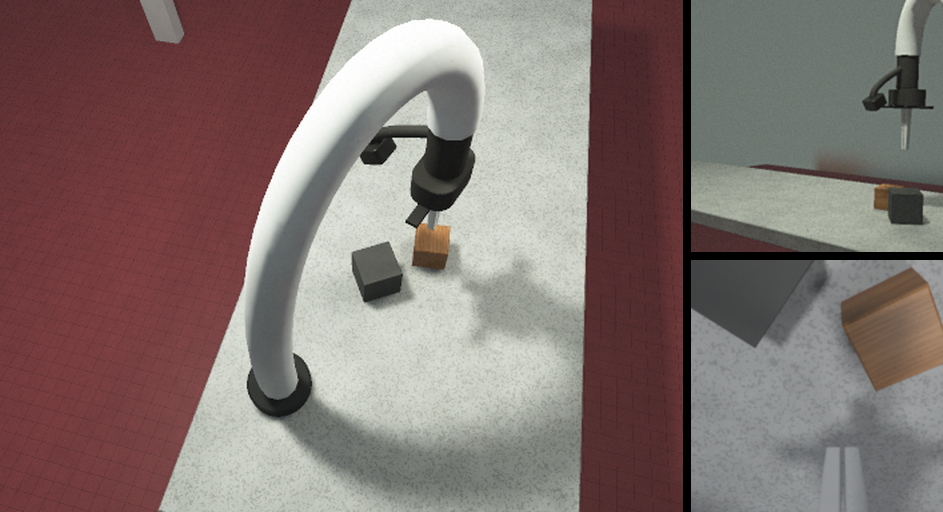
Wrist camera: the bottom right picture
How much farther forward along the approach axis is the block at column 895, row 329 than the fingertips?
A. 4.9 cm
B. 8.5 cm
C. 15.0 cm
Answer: B
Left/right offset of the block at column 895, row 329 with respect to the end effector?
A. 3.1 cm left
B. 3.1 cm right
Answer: B
